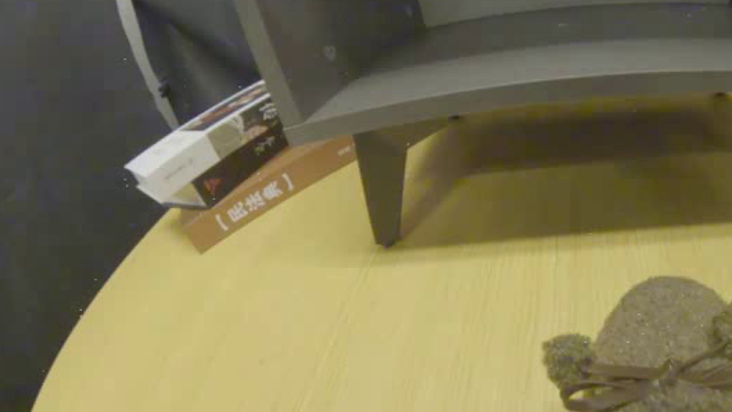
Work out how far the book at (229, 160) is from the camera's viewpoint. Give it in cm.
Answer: The camera is 46.6 centimetres from the book at (229, 160).
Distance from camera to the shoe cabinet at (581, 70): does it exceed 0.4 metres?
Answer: No
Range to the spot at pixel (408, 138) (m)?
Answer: Roughly 0.313 metres.
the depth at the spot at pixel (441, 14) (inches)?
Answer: Roughly 18.3 inches from the viewpoint.
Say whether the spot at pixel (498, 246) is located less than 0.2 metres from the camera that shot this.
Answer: No
